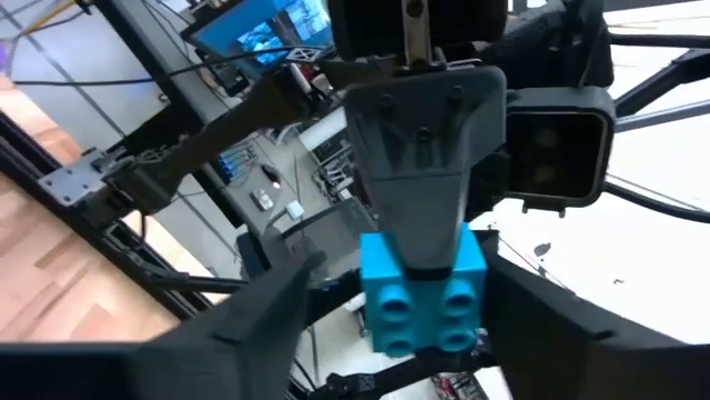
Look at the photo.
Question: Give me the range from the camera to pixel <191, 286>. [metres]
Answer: I'd say 0.61 meters.

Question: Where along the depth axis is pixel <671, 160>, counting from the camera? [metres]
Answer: Pixel <671, 160> sits about 2.50 meters away.

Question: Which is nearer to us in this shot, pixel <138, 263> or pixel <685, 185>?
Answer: Pixel <138, 263> is nearer.

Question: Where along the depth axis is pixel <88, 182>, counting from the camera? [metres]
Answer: Depth: 0.59 meters.

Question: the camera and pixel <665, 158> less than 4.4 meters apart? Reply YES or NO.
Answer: YES

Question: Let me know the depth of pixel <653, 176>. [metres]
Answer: Estimated at 2.56 meters.

